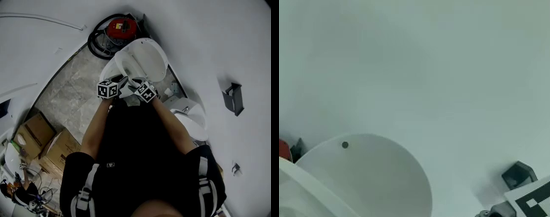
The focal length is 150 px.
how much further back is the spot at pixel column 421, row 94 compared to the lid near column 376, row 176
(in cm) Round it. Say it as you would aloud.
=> thirty-three centimetres
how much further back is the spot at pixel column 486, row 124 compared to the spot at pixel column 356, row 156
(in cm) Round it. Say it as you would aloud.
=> thirty-one centimetres
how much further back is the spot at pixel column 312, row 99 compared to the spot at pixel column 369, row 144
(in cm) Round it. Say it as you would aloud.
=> thirty-three centimetres
